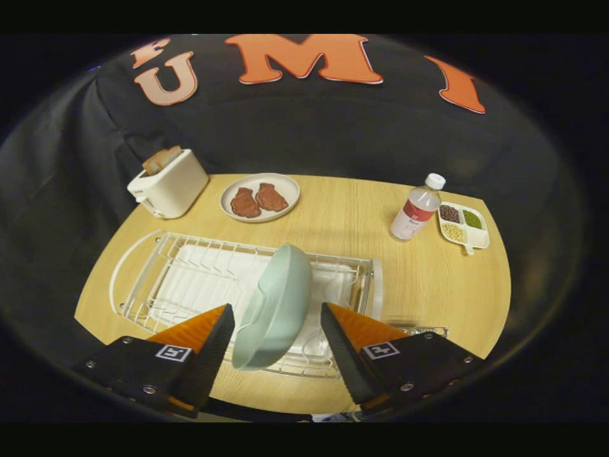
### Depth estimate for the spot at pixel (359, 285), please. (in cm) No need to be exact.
35cm

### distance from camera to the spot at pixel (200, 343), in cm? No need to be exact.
8cm

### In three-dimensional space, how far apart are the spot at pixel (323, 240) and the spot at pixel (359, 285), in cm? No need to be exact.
13cm

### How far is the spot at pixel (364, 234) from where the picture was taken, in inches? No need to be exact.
17in

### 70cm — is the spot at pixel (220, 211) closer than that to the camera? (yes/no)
yes

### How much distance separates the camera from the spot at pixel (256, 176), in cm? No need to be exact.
53cm

